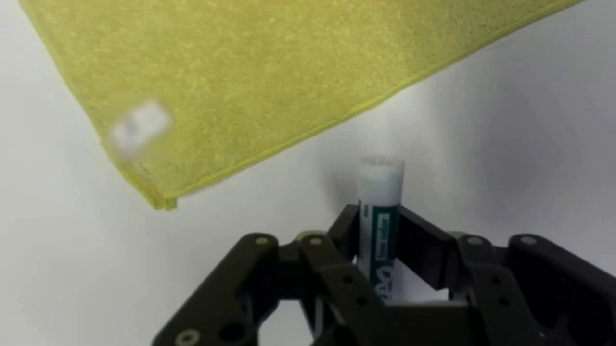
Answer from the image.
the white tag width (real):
2.2 cm.
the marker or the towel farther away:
The towel.
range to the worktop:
21.4 cm.
